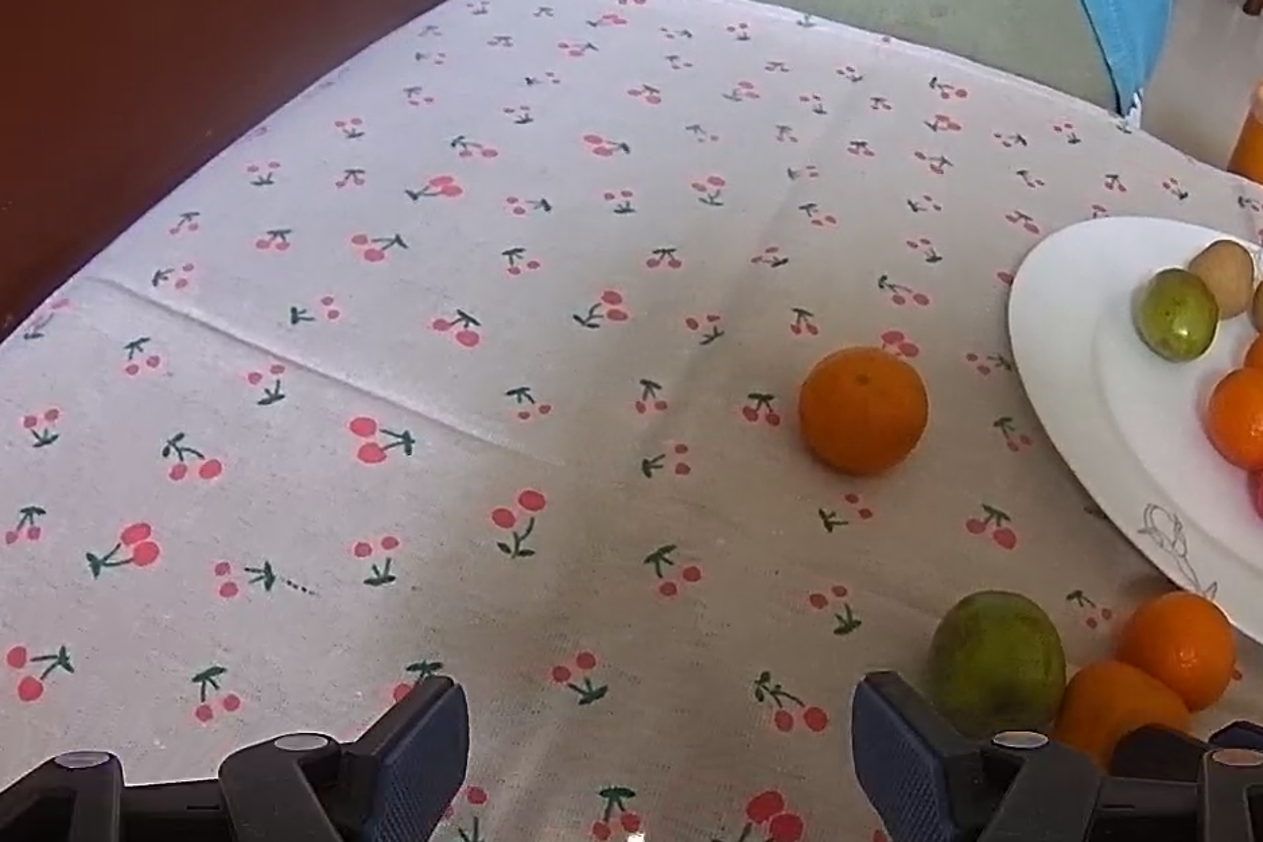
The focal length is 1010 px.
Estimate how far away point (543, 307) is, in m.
0.280
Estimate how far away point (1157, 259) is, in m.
0.334
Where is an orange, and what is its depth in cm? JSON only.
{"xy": [859, 406], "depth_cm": 24.4}
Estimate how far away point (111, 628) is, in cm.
19.4
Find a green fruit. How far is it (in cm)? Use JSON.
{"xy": [994, 650], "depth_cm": 19.7}
